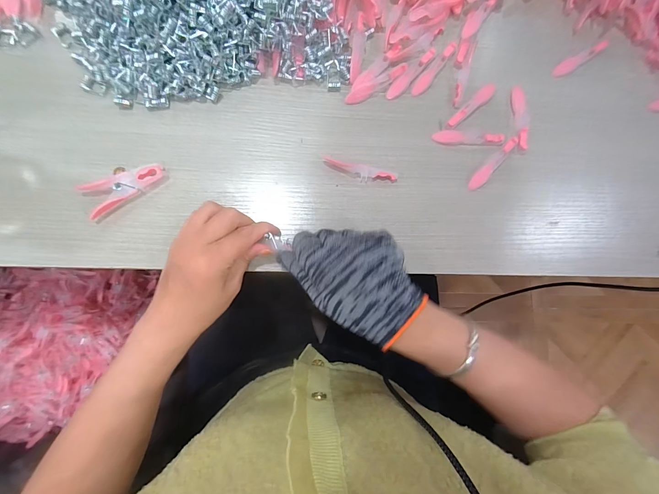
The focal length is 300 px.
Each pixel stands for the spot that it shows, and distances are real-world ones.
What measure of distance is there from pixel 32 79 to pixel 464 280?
1.169 m

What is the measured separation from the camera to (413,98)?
34.1 cm

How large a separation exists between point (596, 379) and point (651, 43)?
120.9 cm

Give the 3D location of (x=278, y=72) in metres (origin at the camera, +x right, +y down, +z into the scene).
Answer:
(-0.055, -0.187, 0.325)

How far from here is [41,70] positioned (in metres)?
0.308

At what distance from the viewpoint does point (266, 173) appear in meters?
0.318

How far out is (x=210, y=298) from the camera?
25.7 cm

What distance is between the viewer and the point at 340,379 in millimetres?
345

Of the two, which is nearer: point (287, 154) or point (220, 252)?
point (220, 252)

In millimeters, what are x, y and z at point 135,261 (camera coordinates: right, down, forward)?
(-191, 14, 299)

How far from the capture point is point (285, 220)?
313mm

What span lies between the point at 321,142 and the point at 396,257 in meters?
0.152

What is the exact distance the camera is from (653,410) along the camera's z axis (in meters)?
1.399

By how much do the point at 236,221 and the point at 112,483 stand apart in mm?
254

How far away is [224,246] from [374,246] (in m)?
0.125

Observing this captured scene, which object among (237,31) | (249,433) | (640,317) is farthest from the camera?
(640,317)

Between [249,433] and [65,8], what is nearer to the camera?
[249,433]

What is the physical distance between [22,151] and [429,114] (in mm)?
418

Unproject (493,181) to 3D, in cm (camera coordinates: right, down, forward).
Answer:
(18.1, -7.3, 33.6)

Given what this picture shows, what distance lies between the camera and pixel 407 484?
0.194 meters

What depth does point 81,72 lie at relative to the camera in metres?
0.307

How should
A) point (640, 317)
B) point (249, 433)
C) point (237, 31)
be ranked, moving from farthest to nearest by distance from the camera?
point (640, 317) > point (237, 31) > point (249, 433)
